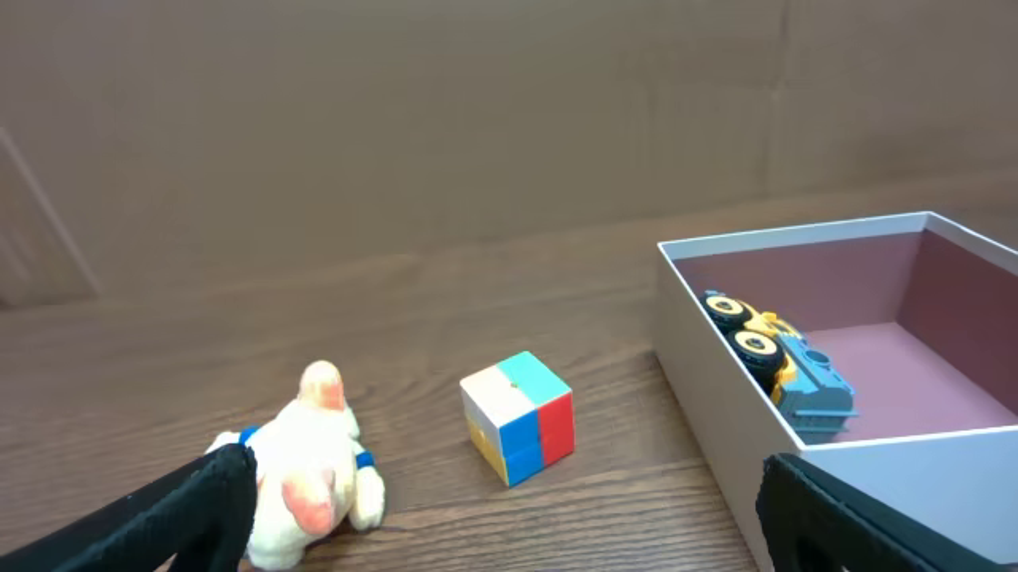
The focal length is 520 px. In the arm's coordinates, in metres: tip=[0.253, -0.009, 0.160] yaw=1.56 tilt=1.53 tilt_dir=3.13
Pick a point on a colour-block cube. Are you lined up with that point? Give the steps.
Colour-block cube: at (517, 398)
Spot straight below the gripper: below the picture
Offset right in the picture ~ -0.007 m
Offset up in the picture ~ 0.158 m
Picture right, in the arm's axes = (cos(yaw), sin(yaw)) = (cos(1.56), sin(1.56)) = (0.011, 1.000)
Picture up, in the arm's axes = (-sin(yaw), cos(yaw)) = (-1.000, 0.011)
Move = offset right * picture right + offset up * picture up = -0.007 * (0.011, 1.000) + 0.158 * (-1.000, 0.011) = (-0.158, -0.005) m
New position = tip + move = (0.253, -0.009) + (-0.158, -0.005) = (0.095, -0.014) m
Length of the move = sqrt((-0.158)**2 + (-0.005)**2) = 0.158 m
Lined up (within 0.02 m)? 0.158 >= 0.02, so no
